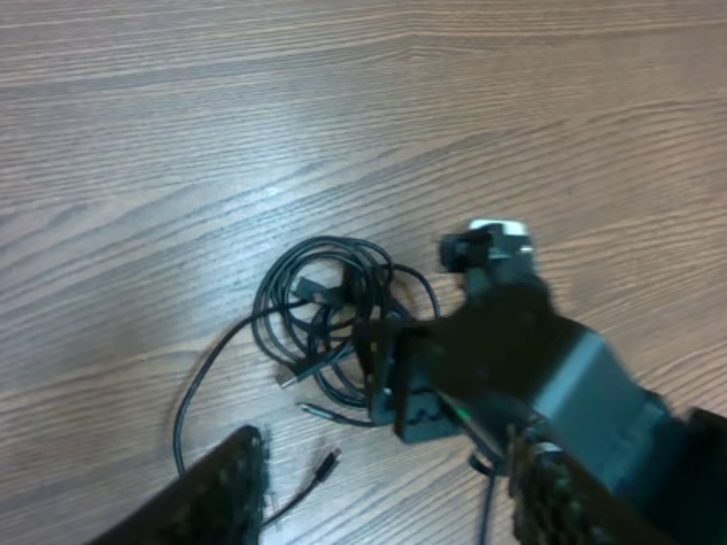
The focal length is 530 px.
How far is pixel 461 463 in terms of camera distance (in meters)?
0.480

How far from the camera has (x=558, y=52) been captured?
1.756ft

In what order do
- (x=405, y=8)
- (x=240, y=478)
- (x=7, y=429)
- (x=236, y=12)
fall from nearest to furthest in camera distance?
(x=240, y=478), (x=7, y=429), (x=236, y=12), (x=405, y=8)

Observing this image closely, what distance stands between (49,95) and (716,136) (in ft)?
2.257

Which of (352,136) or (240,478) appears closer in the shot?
(240,478)

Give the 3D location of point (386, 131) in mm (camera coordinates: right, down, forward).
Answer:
(21, -128, 474)

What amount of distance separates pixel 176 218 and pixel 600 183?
421 mm

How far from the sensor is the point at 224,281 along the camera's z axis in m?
0.427

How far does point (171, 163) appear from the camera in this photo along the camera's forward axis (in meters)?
0.420

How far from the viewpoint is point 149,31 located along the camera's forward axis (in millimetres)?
419

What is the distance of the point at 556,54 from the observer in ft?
1.757

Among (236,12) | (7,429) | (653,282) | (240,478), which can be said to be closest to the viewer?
(240,478)

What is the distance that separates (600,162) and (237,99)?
374mm

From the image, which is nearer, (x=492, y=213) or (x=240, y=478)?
(x=240, y=478)

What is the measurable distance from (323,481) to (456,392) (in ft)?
0.946

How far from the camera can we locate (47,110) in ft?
1.300

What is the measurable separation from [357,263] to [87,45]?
0.265 metres

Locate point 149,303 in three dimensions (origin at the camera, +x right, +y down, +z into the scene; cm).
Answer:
(-16.2, 2.4, 41.0)

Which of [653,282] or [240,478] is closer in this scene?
[240,478]

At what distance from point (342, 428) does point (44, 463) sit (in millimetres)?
218

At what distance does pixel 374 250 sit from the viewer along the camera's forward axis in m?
0.465

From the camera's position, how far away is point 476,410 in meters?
0.191

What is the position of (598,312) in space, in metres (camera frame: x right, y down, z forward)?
(0.247, 0.042, 0.535)
